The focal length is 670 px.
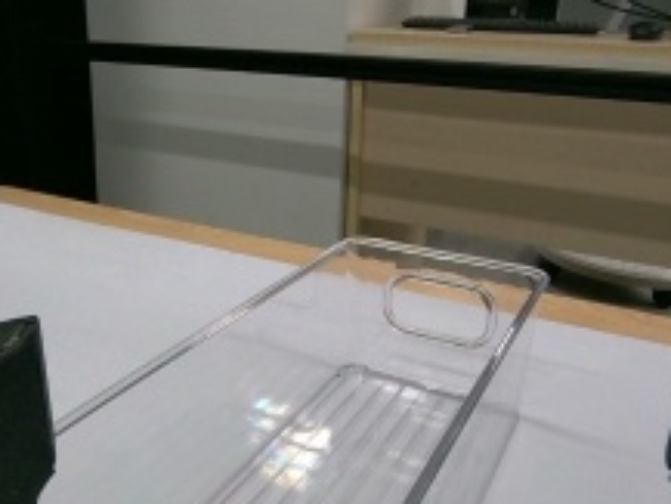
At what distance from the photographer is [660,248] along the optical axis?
137.7 centimetres

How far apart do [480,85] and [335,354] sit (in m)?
0.861

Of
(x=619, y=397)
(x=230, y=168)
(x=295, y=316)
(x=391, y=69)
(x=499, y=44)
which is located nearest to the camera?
(x=295, y=316)

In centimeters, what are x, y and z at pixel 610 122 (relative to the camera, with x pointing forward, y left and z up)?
(134.6, -53.0, 24.9)

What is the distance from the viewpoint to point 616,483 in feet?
0.910

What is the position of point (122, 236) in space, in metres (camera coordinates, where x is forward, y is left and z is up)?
(0.552, 0.178, 0.013)

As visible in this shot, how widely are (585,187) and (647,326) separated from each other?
0.997 m

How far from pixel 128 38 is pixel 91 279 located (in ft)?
4.711

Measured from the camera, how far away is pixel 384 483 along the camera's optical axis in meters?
0.267

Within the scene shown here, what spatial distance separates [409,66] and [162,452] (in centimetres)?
102.2

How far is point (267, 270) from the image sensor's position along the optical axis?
49.0 cm

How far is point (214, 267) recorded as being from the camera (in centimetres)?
49.5

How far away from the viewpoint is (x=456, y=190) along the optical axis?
5.022 feet

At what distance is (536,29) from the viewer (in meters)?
1.572

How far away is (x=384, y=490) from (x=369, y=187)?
138.7 cm

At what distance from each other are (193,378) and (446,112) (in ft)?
4.366

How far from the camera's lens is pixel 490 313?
29.5 centimetres

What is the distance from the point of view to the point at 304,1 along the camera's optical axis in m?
1.497

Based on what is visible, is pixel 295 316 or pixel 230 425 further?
pixel 295 316

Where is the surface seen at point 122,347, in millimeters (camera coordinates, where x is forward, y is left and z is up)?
(373, 121, -55)

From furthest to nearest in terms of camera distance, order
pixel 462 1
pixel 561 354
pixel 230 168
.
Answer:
pixel 462 1
pixel 230 168
pixel 561 354

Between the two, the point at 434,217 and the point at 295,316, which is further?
the point at 434,217
